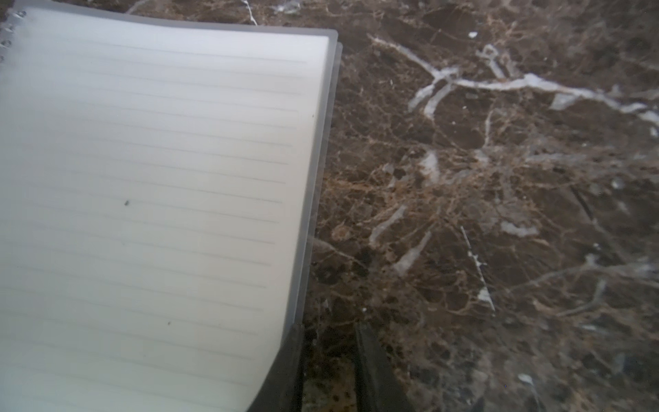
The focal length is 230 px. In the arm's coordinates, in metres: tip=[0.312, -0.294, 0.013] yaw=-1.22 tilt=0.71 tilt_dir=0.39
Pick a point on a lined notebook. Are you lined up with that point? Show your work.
Lined notebook: at (150, 178)
Going straight down, the gripper lands at: (327, 334)
Offset right in the image ~ -0.089 m
Offset up in the image ~ 0.067 m
Image right, in the arm's axes = (cos(yaw), sin(yaw)) = (cos(-1.22), sin(-1.22)) = (0.344, -0.939)
Image up, in the arm's axes = (-sin(yaw), cos(yaw)) = (0.939, 0.344)
Move = offset right * image right + offset up * image up = -0.089 * (0.344, -0.939) + 0.067 * (0.939, 0.344) = (0.032, 0.107) m
Target = tip + move = (0.312, -0.294) + (0.032, 0.107) = (0.344, -0.187) m
Distance to move = sqrt(0.032**2 + 0.107**2) = 0.112 m
Lined up (within 0.02 m)? 0.112 >= 0.02, so no
